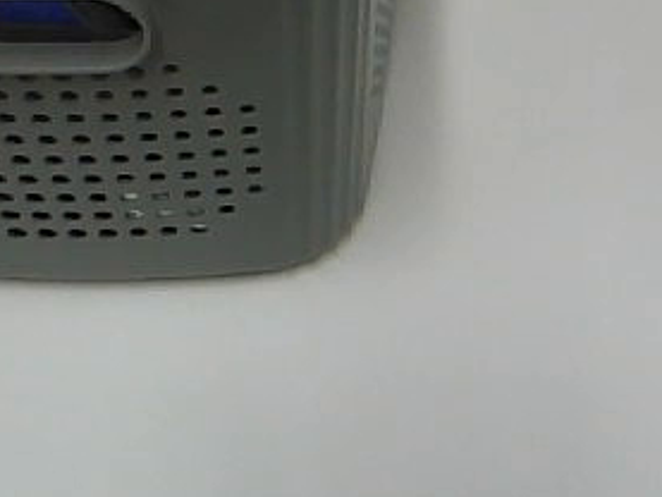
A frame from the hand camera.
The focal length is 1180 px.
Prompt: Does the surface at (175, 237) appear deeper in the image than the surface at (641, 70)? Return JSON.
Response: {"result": false}

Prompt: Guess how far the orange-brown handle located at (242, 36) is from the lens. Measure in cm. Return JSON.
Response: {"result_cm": null}

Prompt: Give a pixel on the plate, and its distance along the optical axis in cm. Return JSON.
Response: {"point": null, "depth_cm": null}

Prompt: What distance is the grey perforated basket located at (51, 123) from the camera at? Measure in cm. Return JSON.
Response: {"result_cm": 35.3}

